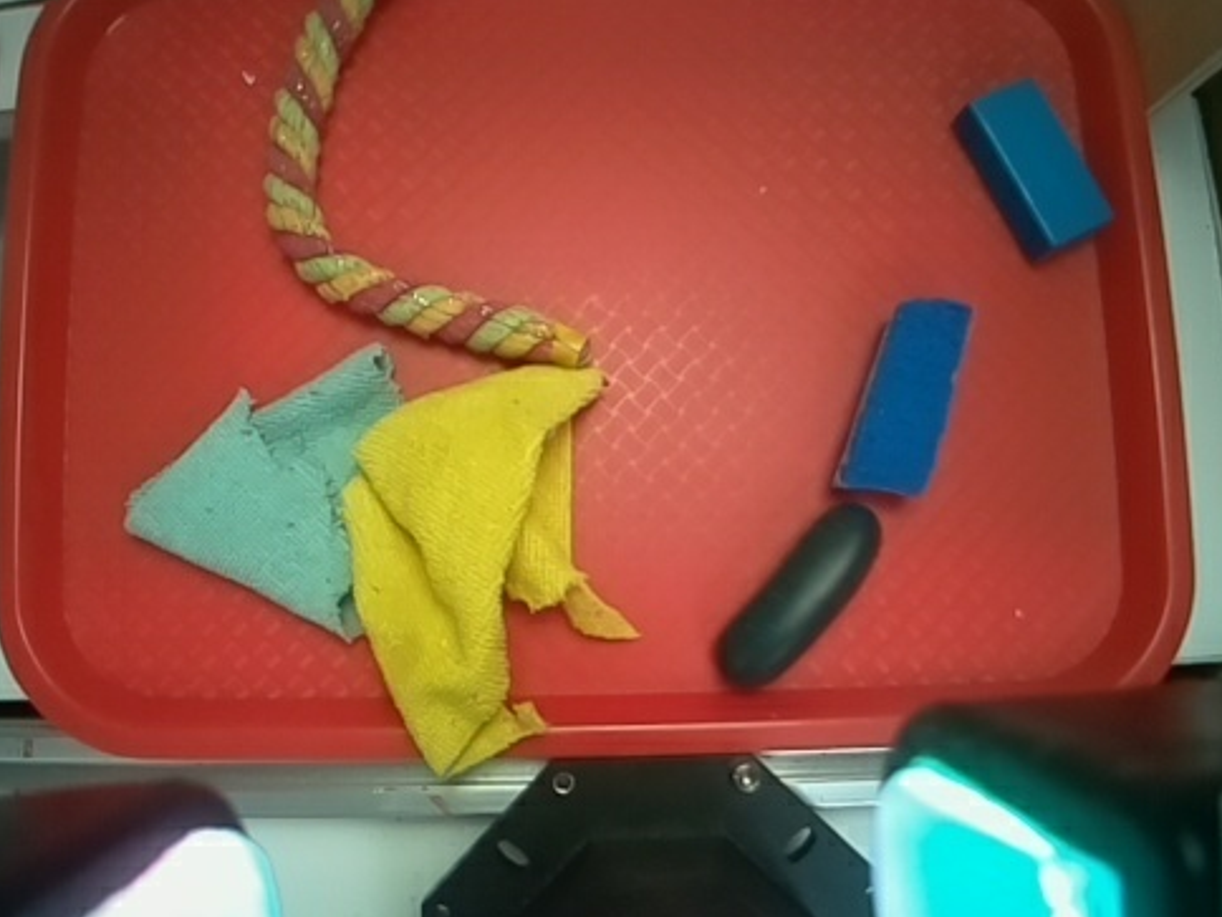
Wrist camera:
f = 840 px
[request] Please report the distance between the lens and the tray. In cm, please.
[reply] About 27.9 cm.
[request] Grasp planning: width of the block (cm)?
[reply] About 3.5 cm.
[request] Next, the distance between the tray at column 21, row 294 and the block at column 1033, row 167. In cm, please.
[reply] About 35.9 cm.
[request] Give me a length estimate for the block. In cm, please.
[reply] About 6.2 cm.
